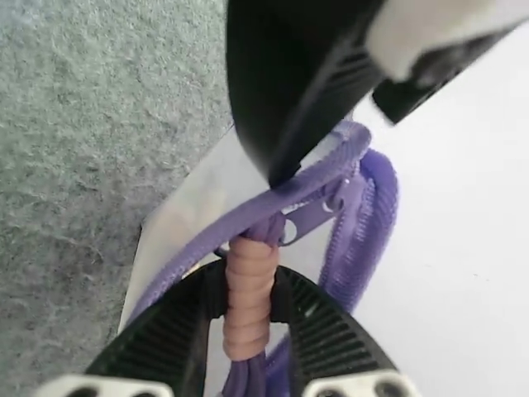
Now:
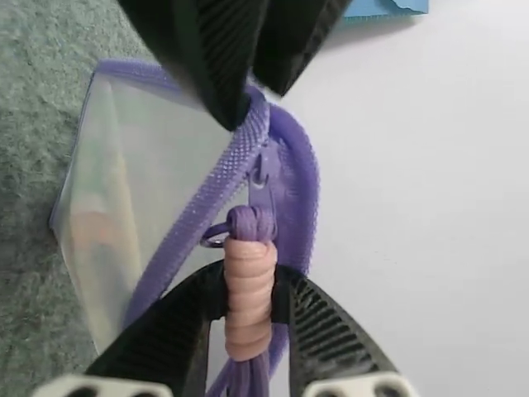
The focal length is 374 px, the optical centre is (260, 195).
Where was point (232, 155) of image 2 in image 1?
moved
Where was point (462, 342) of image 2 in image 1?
out of view
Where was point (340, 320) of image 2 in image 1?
on the gripper
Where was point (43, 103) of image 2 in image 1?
[148, 116]
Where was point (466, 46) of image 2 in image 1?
out of view
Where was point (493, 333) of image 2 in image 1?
out of view
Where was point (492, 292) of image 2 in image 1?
out of view
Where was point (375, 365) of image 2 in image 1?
on the gripper
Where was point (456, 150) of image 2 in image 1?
out of view
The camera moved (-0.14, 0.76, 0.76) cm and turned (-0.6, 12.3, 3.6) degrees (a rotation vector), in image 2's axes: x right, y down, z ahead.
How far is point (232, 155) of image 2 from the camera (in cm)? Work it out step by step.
Match in image 1: it moved, so can't triangulate
Estimated depth ≈ 11.0 cm
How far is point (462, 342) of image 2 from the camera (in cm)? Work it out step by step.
Match in image 1: out of view, so can't triangulate
Estimated depth ≈ 38.3 cm
